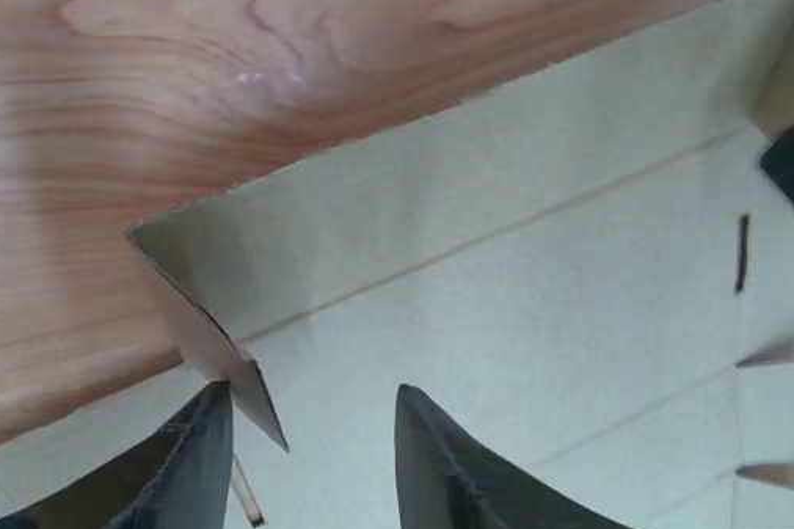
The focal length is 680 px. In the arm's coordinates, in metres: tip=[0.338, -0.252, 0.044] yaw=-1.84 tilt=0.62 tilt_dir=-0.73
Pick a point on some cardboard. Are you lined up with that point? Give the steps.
Cardboard: at (502, 256)
Where the gripper would land if it went straight down: (274, 345)
Offset right in the picture ≈ 0.066 m
Offset up in the picture ≈ 0.020 m
Picture right, in the arm's axes = (cos(yaw), sin(yaw)) = (cos(-1.84), sin(-1.84)) = (-0.266, -0.964)
Picture up, in the arm's axes = (-sin(yaw), cos(yaw)) = (0.964, -0.266)
Move = offset right × picture right + offset up × picture up = 0.066 × (-0.266, -0.964) + 0.020 × (0.964, -0.266) = (0.002, -0.069) m
Target = tip + move = (0.338, -0.252) + (0.002, -0.069) = (0.340, -0.321) m
Length of the move = √(0.002² + (-0.069)²) = 0.069 m
Lined up (within 0.02 m)? 0.069 ≥ 0.02, so no
